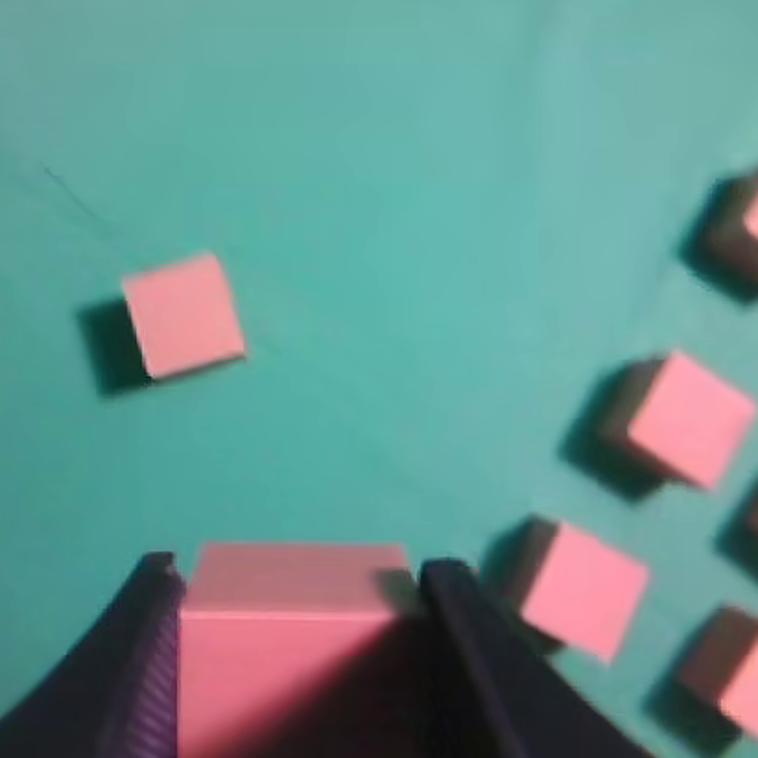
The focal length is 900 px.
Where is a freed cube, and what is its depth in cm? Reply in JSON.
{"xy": [299, 633], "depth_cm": 10.6}
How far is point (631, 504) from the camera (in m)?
0.299
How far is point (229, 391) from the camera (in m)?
0.298
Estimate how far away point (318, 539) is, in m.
0.297
